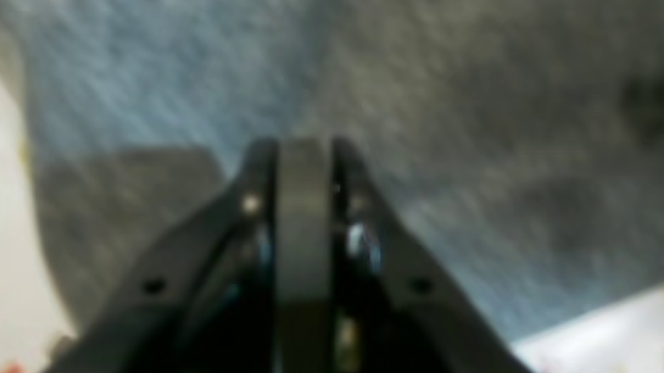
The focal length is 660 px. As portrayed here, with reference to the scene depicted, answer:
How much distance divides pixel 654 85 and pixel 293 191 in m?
0.120

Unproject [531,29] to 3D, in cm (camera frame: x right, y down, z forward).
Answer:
(4.9, -3.9, 17.0)

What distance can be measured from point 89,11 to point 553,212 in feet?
0.397

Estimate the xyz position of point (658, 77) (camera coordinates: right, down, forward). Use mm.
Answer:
(85, -28, 179)

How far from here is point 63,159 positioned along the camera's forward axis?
0.477 ft

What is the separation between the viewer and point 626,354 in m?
0.178

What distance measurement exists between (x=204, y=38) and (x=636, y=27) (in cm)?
11.0

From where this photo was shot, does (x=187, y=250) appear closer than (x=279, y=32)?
Yes

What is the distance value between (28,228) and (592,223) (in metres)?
0.138

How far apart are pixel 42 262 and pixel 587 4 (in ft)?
0.483

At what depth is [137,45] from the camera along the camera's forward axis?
0.482 feet

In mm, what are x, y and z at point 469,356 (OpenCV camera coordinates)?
(15, 19, 75)

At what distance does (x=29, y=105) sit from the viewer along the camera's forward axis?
0.470ft

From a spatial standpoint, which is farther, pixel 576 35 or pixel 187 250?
pixel 576 35

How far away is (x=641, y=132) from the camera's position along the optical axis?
7.02 inches

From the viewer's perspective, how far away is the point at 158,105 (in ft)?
0.490

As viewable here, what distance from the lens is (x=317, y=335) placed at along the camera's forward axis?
9.6 centimetres

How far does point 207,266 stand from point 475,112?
0.320 ft

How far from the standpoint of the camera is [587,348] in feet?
0.579

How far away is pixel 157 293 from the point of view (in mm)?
84

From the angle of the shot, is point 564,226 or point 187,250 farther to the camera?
point 564,226
